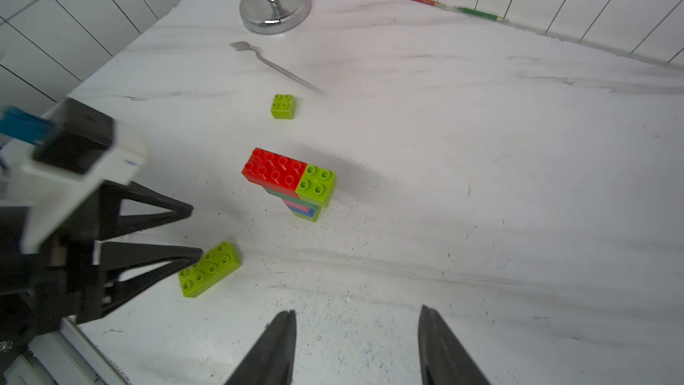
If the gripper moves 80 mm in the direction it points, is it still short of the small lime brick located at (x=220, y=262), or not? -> yes
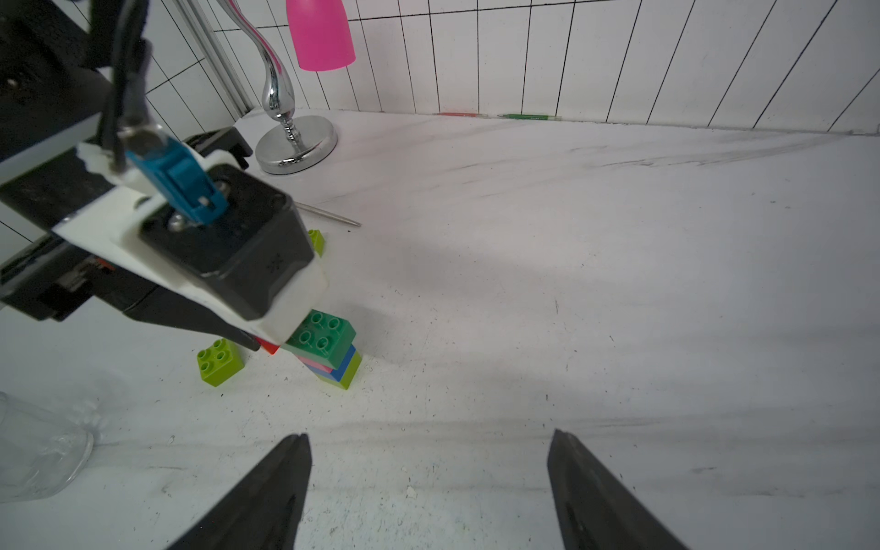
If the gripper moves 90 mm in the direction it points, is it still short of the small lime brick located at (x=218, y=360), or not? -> yes
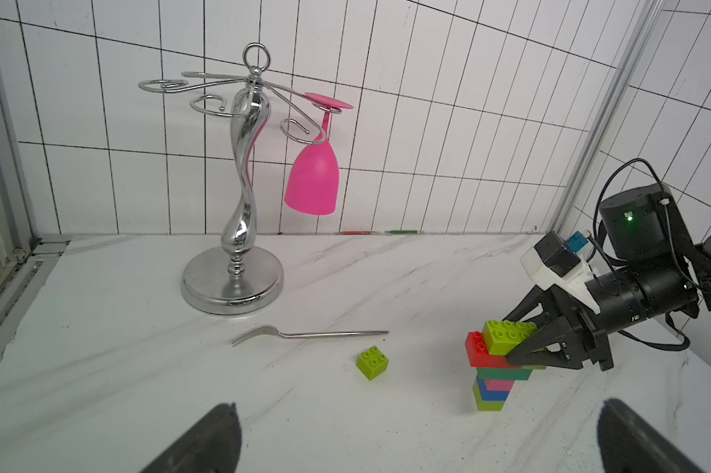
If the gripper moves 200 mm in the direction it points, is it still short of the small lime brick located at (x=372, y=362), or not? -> yes
